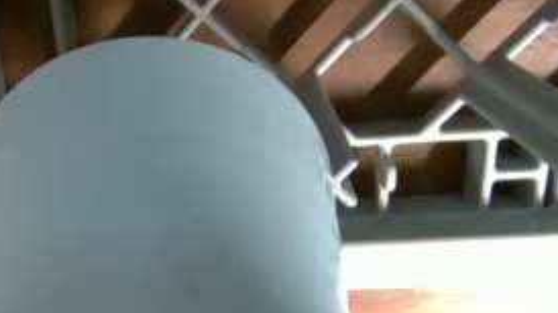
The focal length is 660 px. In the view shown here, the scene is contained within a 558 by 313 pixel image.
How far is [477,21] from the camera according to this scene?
0.22m

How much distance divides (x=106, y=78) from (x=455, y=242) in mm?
146

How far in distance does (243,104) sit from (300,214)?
0.063ft

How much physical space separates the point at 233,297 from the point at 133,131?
0.03m

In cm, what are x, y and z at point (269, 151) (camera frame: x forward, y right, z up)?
(10.0, -0.2, 0.1)

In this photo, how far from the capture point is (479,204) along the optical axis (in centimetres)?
22.6

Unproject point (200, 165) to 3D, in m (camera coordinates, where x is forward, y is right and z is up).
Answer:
(0.091, -0.011, -0.001)

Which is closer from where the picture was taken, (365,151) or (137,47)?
(137,47)

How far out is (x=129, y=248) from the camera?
0.261 ft

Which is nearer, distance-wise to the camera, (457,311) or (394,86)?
(394,86)

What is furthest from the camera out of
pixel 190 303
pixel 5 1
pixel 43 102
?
pixel 5 1

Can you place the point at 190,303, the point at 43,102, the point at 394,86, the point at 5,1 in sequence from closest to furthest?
the point at 190,303 → the point at 43,102 → the point at 5,1 → the point at 394,86

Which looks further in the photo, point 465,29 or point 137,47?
point 465,29

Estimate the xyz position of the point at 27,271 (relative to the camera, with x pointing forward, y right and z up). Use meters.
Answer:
(0.080, -0.032, -0.015)

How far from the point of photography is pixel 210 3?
0.668 feet

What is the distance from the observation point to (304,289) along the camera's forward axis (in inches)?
3.46

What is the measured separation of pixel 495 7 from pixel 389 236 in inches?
2.92

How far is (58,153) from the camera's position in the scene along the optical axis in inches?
3.56

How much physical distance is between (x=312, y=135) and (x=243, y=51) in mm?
102

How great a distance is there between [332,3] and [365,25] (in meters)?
0.01

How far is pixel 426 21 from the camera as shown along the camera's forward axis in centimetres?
21.4

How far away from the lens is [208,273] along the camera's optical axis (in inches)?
3.15

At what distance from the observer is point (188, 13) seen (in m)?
0.20
